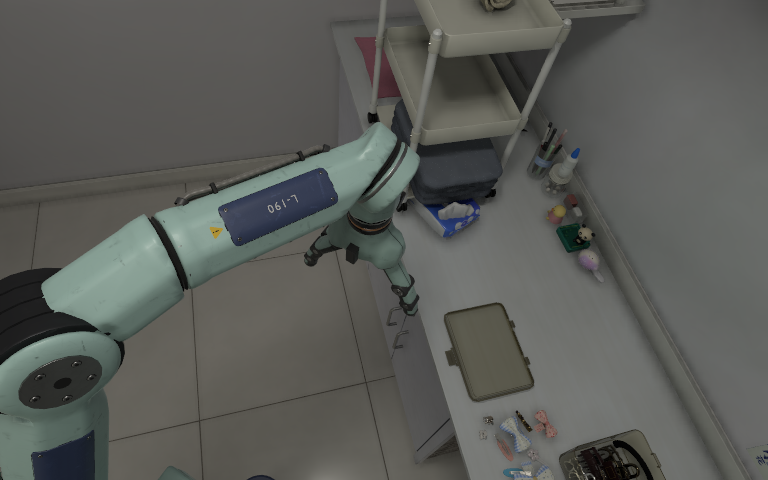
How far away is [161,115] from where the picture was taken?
1890 mm

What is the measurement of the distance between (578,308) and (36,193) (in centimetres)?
216.2

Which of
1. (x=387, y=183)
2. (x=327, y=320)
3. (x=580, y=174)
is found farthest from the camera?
(x=327, y=320)

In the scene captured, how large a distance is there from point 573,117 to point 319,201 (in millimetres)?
1101

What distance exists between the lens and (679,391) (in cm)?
111.9

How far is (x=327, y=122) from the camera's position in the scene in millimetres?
2143

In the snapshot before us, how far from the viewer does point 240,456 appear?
1.661 metres

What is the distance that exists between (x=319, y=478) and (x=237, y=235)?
1.461 metres

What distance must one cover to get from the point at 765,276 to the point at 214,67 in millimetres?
1729

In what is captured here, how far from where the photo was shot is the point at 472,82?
4.033 ft

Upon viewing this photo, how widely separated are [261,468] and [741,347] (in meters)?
1.432

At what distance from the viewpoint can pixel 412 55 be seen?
126.2 centimetres

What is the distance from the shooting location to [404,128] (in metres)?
1.244

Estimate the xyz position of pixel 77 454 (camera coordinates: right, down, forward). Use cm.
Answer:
(-28.9, 20.2, 45.8)

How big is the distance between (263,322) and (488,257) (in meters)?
1.026

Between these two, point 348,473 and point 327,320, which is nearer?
point 348,473

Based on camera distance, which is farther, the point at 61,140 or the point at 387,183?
the point at 61,140

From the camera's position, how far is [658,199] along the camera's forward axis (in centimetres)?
110.5

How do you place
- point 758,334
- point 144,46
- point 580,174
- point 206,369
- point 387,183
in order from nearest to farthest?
point 387,183
point 758,334
point 580,174
point 144,46
point 206,369

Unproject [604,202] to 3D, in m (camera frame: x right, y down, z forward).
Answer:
(0.585, -0.100, 1.288)

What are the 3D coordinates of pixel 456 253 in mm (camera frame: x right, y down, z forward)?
(190, 35, 1272)

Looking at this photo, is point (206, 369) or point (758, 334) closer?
point (758, 334)

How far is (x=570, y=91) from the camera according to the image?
1.350 m
